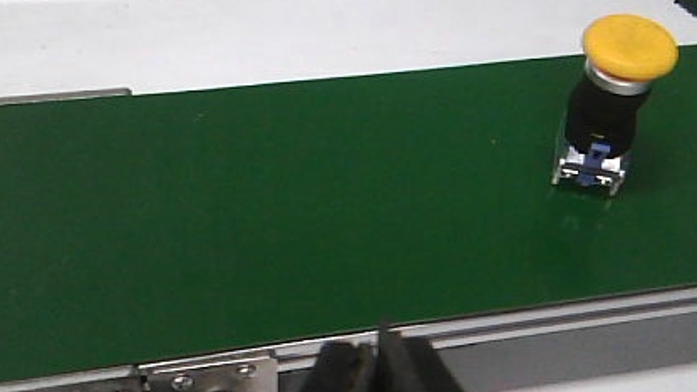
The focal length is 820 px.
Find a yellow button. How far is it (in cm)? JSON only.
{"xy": [632, 49], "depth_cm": 32.3}
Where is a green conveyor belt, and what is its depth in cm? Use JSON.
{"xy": [144, 226], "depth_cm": 35.2}
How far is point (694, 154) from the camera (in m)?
0.397
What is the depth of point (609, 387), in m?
0.396
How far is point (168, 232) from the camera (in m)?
0.351
